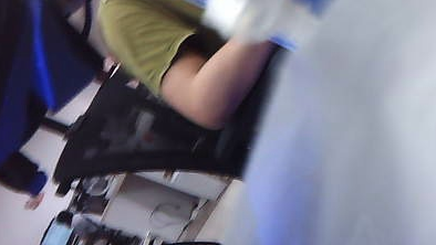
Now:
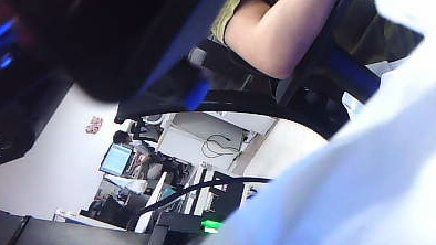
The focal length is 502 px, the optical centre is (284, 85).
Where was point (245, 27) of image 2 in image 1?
[181, 79]
